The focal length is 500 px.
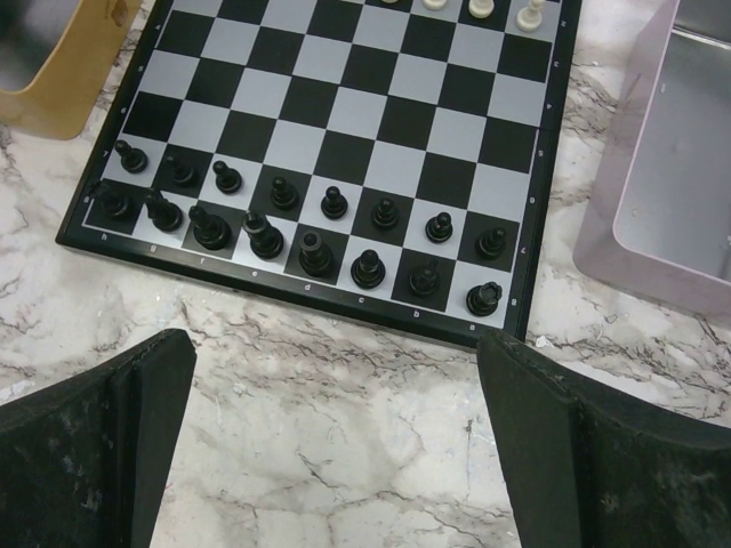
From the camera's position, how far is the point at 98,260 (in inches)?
12.01

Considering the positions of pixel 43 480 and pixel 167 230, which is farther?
pixel 167 230

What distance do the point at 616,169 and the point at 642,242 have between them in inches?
2.08

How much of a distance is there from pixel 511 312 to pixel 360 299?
8.5cm

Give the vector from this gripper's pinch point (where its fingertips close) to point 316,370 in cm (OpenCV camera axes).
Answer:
(-1.9, 3.7, 14.0)

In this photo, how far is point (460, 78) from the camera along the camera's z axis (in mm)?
318

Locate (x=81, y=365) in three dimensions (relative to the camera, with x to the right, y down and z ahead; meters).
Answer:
(-0.170, 0.055, 0.289)

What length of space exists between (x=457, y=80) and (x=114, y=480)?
295mm

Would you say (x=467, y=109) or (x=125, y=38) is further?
(x=125, y=38)

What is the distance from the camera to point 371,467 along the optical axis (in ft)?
0.904

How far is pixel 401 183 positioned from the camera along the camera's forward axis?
300mm

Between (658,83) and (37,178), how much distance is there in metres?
0.418

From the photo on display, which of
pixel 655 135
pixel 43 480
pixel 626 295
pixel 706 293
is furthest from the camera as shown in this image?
pixel 655 135

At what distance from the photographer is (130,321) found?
0.295 meters

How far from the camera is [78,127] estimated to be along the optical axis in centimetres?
32.4

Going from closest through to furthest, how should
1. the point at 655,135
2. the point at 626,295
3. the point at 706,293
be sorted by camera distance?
the point at 706,293, the point at 626,295, the point at 655,135

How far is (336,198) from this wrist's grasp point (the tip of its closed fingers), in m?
0.150

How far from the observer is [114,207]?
287mm

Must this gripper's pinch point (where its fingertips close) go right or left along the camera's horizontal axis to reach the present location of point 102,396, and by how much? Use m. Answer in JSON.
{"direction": "left", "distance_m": 0.042}

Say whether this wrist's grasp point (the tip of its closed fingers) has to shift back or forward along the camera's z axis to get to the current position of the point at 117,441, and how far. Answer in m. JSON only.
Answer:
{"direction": "back", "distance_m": 0.049}

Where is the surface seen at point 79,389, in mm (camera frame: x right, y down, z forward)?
(-56, 23, 94)

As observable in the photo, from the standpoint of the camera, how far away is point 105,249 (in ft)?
0.952

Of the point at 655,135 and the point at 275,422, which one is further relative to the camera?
the point at 655,135

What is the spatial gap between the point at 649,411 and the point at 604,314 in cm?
23.2

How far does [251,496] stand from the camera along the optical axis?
10.69 inches

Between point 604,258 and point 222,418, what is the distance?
9.18 inches

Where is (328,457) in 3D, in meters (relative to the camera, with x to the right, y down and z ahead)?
(-0.021, 0.103, 0.277)
